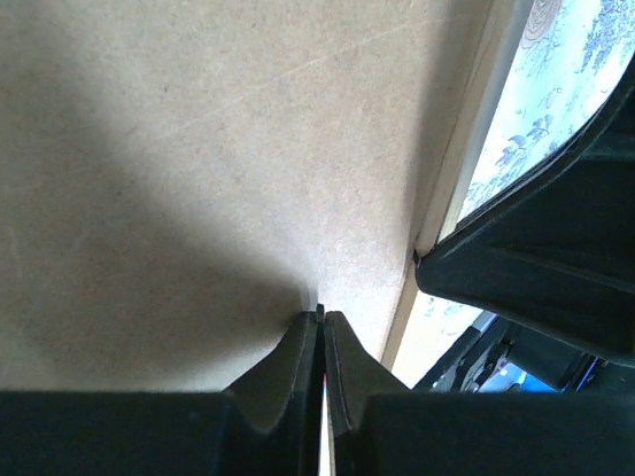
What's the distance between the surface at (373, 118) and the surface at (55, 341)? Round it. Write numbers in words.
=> nine centimetres
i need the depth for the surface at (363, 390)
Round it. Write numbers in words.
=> eight centimetres
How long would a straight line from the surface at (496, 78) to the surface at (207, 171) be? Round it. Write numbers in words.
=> twelve centimetres
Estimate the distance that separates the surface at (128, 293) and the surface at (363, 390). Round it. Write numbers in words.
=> five centimetres
